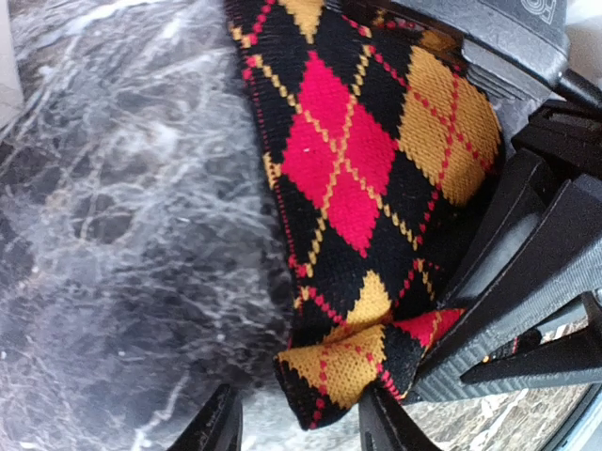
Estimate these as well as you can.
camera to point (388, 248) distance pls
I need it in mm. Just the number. 94
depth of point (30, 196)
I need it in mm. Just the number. 75
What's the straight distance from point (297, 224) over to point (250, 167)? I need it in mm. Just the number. 20
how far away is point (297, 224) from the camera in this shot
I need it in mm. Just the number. 88
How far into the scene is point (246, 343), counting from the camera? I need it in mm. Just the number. 95
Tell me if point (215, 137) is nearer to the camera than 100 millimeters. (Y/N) Y
